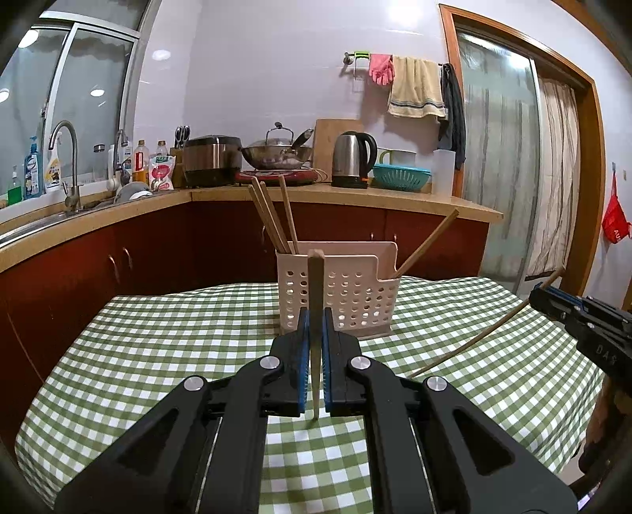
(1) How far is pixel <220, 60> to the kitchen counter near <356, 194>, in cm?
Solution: Approx. 139.8 centimetres
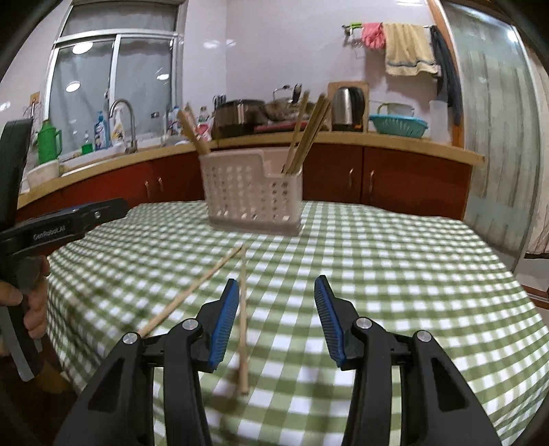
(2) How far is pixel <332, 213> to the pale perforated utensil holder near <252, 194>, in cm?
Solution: Approx. 20.2 centimetres
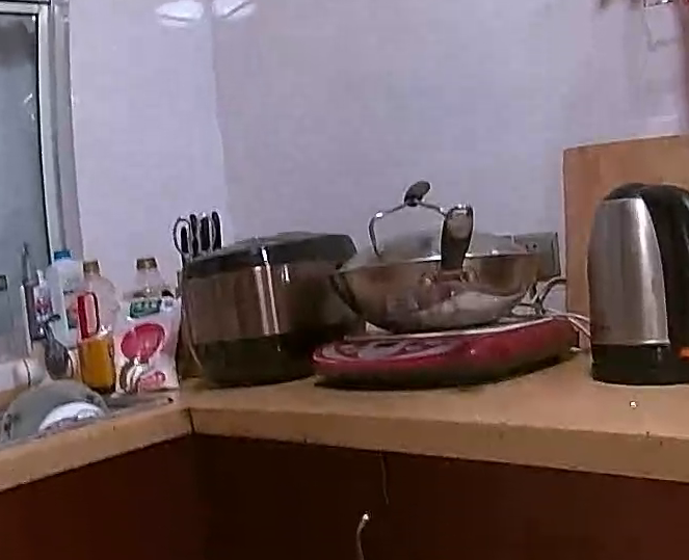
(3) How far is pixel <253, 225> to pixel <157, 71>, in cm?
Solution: Approx. 51.2 centimetres
